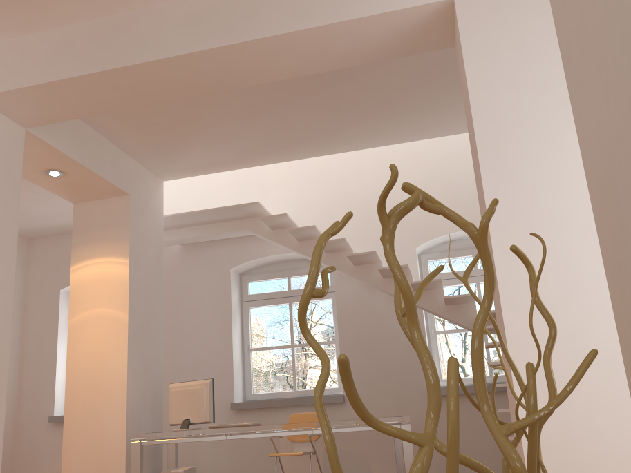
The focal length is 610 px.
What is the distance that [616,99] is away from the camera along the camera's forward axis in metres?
0.75

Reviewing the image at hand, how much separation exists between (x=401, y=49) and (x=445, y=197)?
3.55 metres

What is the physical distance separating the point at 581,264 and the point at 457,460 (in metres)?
2.57

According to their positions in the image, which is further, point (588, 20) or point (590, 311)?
point (590, 311)

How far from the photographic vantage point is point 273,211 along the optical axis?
7.70m

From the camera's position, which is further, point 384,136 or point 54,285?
point 54,285

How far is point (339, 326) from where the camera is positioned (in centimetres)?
712

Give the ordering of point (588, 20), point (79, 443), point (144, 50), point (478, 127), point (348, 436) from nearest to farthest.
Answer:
point (588, 20) → point (478, 127) → point (144, 50) → point (79, 443) → point (348, 436)

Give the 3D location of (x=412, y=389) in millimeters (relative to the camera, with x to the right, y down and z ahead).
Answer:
(1064, 1681, 6752)

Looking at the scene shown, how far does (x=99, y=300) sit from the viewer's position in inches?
227

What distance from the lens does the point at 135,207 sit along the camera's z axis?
6051mm

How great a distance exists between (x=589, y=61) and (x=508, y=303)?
2.25 m

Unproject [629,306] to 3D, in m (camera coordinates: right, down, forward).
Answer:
(0.41, 0.09, 0.80)

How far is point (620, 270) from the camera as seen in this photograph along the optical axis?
825mm

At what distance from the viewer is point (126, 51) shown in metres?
3.89

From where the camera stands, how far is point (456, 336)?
8.82 meters

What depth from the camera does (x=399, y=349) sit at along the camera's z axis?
6894mm

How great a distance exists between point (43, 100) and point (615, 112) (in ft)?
13.7

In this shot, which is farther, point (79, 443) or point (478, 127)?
point (79, 443)

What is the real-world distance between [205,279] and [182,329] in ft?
2.24

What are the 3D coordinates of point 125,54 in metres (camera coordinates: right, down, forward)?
(-1.21, -1.16, 3.88)

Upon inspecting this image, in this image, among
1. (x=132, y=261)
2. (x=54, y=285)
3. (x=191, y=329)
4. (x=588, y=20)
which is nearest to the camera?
(x=588, y=20)

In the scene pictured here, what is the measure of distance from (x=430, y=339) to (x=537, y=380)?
438 cm
